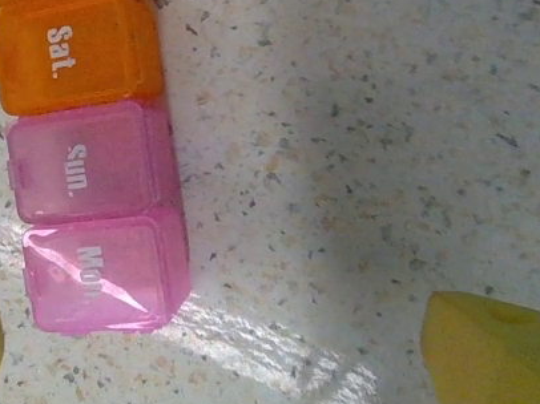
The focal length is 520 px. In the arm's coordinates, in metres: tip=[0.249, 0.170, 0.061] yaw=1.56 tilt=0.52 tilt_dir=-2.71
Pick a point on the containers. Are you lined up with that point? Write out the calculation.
Containers: pixel (81, 101)
Going straight down, the gripper lands at: (254, 253)
Offset right in the picture: about -0.039 m
Offset up in the picture: about 0.042 m
Picture right, in the arm's axes = (cos(yaw), sin(yaw)) = (cos(1.56), sin(1.56)) = (0.011, 1.000)
Picture up, in the arm's axes = (-sin(yaw), cos(yaw)) = (-1.000, 0.011)
Move = offset right * picture right + offset up * picture up = -0.039 * (0.011, 1.000) + 0.042 * (-1.000, 0.011) = (-0.042, -0.039) m
New position = tip + move = (0.249, 0.170) + (-0.042, -0.039) = (0.207, 0.131) m
Distance to move = sqrt((-0.042)^2 + (-0.039)^2) = 0.057 m
Lined up (within 0.02 m)? 0.057 >= 0.02, so no
